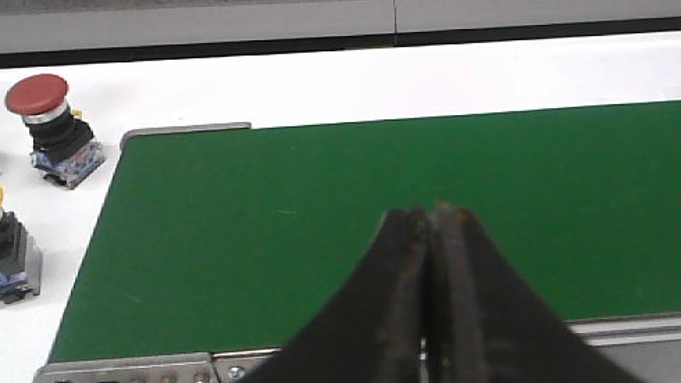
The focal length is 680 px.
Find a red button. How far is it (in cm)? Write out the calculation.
Pixel: (34, 95)
Edge pixels: (7, 94), (66, 94)
Apparent size = 66 - 7 = 59 px
True size ≈ 3.7 cm
Depth = focal length * true size / apparent size = 680 * 3.7 / 59 = 42.6 cm
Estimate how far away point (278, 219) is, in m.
0.373
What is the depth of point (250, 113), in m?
0.539
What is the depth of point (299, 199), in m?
0.385
